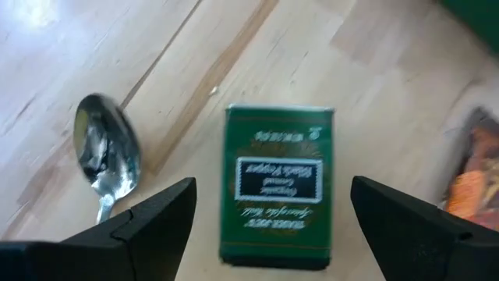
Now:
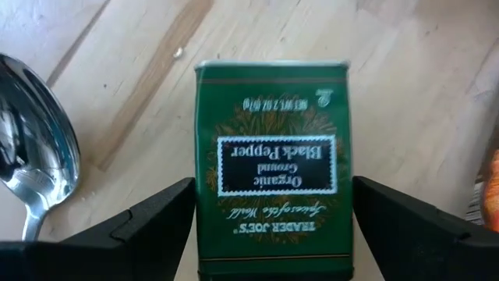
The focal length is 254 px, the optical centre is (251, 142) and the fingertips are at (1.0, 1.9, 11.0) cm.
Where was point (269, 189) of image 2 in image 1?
[272, 196]
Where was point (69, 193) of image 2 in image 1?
[131, 190]
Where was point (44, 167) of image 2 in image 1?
[117, 171]
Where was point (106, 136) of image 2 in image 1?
[159, 149]
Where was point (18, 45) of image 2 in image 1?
[101, 80]
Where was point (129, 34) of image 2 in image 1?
[177, 76]
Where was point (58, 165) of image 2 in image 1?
[127, 169]
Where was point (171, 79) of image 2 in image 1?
[207, 108]
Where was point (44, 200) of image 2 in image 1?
[115, 194]
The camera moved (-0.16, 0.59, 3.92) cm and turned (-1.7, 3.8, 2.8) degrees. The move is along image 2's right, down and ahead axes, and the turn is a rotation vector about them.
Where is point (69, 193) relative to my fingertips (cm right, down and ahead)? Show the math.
Same point in image 1: (131, 190)
Lens distortion: small
Without the rotation = (131, 190) rotated by (1.7, -3.8, -2.8) degrees = (113, 190)
Disparity in x = 113 - 69 = 44 px
Pixels from centre = 113 - 251 = -138 px
Depth = (focal length * move right - pixels from centre * move ahead) / disparity = (254 * (-0.16) - (-138) * 3.92) / 44 = (-40.64 - (-540.96)) / 44 = 500.32 / 44 = 11.4 cm
Right of the camera = (x - centre x) * depth / focal length = (69 - 251) * 11.4 / 254 = -8.2 cm
Down from the camera = (y - centre y) * depth / focal length = (193 - 142) * 11.4 / 254 = 2.3 cm
Offset = (right, down, depth) - fingertips = (-8.2, 2.3, 11.4) - (1.0, 1.9, 11.0) = (-9.2, 0.4, 0.4) cm
Is that point where the fingertips would close? no
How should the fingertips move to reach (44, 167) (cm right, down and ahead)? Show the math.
Same point in image 1: (117, 171)
Lens distortion: small
Without the rotation = (117, 171) rotated by (1.7, -3.8, -2.8) degrees = (97, 172)
Disparity in x = 97 - 44 = 53 px
Pixels from centre = 97 - 251 = -154 px
Depth = (focal length * move right - pixels from centre * move ahead) / disparity = (254 * (-0.16) - (-154) * 3.92) / 53 = (-40.64 - (-603.68)) / 53 = 563.04 / 53 = 10.6 cm
Right of the camera: about -8.8 cm
Down from the camera: about 1.0 cm
Offset = (right, down, depth) - fingertips = (-8.8, 1.0, 10.6) - (1.0, 1.9, 11.0) = (-9.8, -0.9, -0.4) cm
Is that point where the fingertips would close? no
